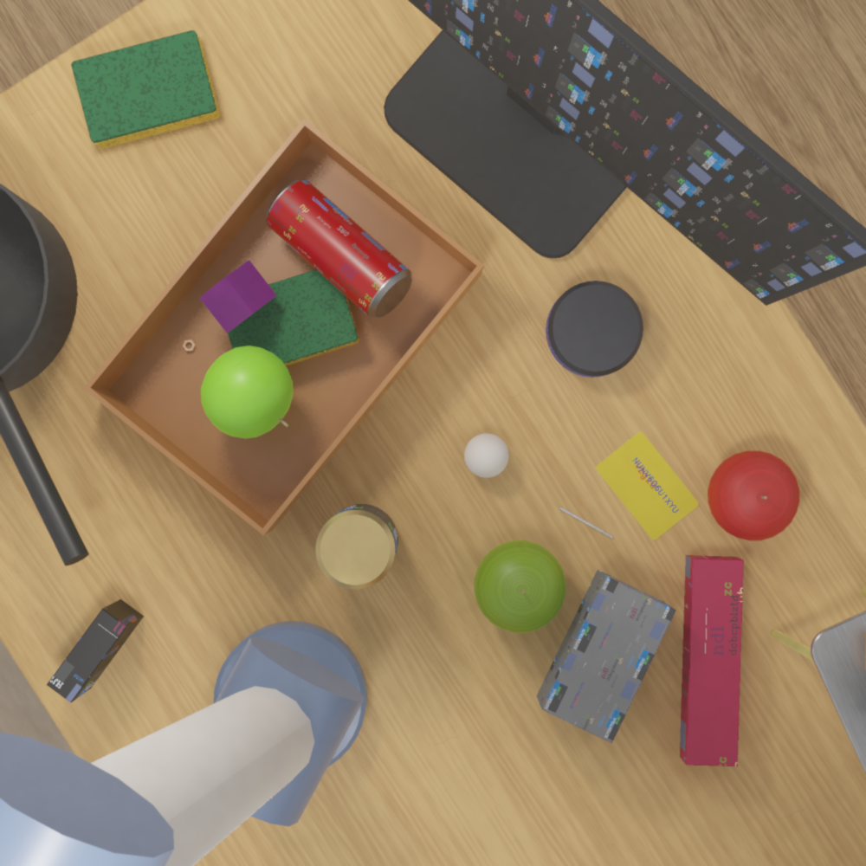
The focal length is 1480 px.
depth reading for the ball seen at (486, 455) ... 1.31 m
sensor-to-sponge seen at (300, 320) distance ... 1.31 m
viewer distance to the can seen at (357, 546) ... 1.23 m
the surface at (187, 32) or the surface at (234, 762) in front ... the surface at (234, 762)
camera range to the surface at (602, 332) ... 1.32 m
